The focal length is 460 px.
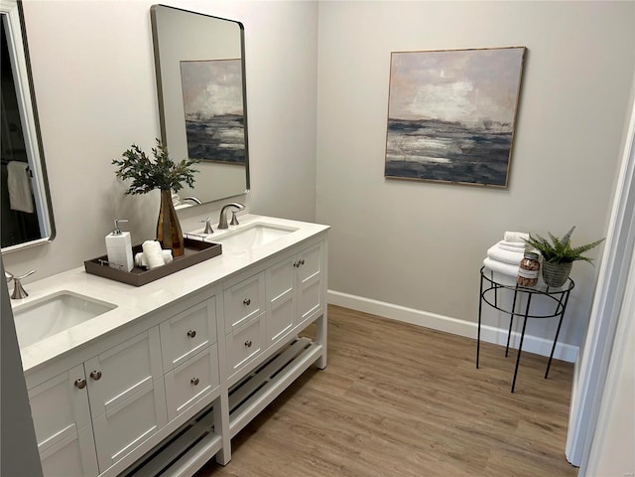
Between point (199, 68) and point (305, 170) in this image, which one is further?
point (305, 170)

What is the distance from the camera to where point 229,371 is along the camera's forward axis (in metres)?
1.93

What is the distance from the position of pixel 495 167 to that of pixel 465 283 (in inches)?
30.2

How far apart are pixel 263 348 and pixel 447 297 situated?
146cm

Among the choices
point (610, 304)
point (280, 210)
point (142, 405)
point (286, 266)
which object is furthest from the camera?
point (280, 210)

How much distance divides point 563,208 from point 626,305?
3.74ft

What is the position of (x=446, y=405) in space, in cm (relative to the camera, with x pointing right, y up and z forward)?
(67, -86, 238)

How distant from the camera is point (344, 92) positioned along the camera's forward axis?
3064mm

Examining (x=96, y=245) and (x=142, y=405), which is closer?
(x=142, y=405)

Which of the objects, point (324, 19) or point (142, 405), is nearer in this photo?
point (142, 405)

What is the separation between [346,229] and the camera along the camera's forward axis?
10.9 ft

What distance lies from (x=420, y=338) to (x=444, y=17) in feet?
6.45

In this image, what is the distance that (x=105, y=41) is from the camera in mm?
1784

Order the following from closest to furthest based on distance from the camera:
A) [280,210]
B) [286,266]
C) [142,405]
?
[142,405] → [286,266] → [280,210]

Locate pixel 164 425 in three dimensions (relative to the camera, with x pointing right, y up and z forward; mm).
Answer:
(-543, -662, 1639)

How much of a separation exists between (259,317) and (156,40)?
1.27m

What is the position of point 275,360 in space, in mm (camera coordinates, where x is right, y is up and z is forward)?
(-227, -653, 2486)

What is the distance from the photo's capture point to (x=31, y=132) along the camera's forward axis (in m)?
1.58

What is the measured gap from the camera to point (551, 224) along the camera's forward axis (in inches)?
104

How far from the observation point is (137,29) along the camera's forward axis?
1899mm

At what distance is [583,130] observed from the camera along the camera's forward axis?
244cm

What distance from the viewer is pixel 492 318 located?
2.97 meters

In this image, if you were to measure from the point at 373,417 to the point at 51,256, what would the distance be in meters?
1.61
